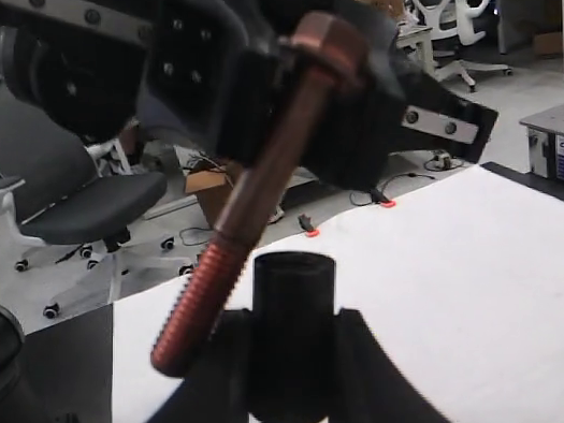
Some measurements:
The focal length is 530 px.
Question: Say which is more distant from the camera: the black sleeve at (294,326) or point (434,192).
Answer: Point (434,192).

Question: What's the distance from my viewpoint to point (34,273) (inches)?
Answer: Approx. 101.8 inches.

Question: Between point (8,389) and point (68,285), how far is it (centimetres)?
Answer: Approx. 208.1 centimetres.

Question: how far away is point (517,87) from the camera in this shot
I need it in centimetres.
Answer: Approx. 333.3 centimetres.

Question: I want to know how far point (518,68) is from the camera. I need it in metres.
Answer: Approx. 3.675 metres.

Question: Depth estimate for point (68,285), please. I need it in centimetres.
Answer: Approx. 238.9 centimetres.

